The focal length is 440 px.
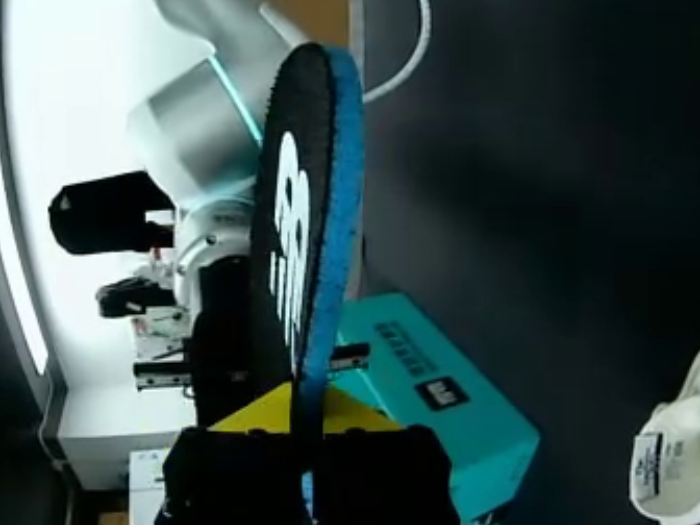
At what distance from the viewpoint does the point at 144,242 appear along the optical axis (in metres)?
1.94

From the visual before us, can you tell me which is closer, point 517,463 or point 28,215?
point 517,463

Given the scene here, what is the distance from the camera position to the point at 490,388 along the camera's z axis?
556mm

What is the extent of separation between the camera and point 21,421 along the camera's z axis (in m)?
2.87

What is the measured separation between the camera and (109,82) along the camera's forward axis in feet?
8.25

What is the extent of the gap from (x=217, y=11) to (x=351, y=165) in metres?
0.32

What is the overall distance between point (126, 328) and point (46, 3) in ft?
8.71

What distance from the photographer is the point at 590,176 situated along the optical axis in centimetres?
37.3

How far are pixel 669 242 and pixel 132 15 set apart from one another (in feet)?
10.36

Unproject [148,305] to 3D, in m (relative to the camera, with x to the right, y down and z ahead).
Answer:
(-1.224, 0.284, 2.502)

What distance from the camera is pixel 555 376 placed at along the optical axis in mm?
451

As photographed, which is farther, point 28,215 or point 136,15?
point 28,215

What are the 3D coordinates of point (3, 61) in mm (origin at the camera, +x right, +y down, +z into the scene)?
(-2455, -1379, 2158)

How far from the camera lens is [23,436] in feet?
9.24

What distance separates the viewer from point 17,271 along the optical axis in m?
2.56

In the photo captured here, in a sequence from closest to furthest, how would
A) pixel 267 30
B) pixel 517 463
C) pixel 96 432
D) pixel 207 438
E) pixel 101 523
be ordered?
pixel 207 438 → pixel 267 30 → pixel 517 463 → pixel 101 523 → pixel 96 432

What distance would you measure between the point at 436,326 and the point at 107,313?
2433 mm
